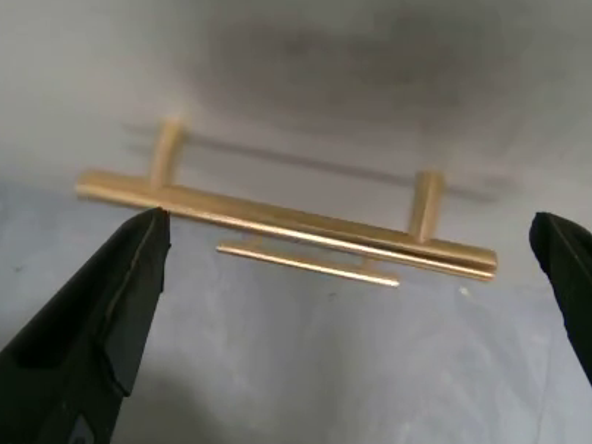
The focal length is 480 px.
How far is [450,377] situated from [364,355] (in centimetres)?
10.7

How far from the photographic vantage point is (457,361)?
562mm

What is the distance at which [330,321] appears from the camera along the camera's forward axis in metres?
0.58

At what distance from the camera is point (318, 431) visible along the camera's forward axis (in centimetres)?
55.8

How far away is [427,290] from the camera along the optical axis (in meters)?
0.58

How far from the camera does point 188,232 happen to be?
616 millimetres

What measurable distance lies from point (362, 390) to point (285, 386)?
93 millimetres

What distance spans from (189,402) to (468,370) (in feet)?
1.11

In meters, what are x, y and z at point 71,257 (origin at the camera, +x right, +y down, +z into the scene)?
(-0.284, 0.044, 0.616)

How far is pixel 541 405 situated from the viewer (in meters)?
0.55

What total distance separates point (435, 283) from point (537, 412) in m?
0.19

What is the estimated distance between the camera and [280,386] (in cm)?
57.1

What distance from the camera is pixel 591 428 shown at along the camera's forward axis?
0.54 metres

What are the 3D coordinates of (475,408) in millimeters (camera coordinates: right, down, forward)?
(214, 221, 551)

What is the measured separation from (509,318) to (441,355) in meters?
0.10

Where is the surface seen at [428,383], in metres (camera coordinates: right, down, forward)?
(0.159, 0.193, 0.560)

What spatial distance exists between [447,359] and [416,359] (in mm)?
37

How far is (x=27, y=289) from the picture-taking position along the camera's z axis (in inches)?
24.10
